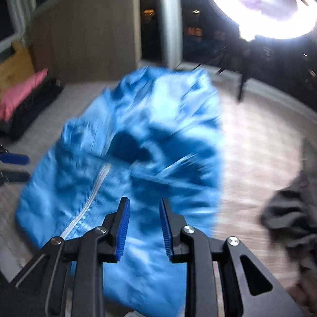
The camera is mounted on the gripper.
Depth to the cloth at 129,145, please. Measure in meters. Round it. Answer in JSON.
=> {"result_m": 0.22}
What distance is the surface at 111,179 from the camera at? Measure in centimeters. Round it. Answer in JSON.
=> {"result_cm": 19}
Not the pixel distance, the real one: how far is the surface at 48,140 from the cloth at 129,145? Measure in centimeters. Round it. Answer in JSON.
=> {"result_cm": 23}
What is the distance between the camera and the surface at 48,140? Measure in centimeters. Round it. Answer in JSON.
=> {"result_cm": 28}
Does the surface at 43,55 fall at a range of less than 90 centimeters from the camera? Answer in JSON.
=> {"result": true}
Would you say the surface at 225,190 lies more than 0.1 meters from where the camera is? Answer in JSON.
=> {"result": true}
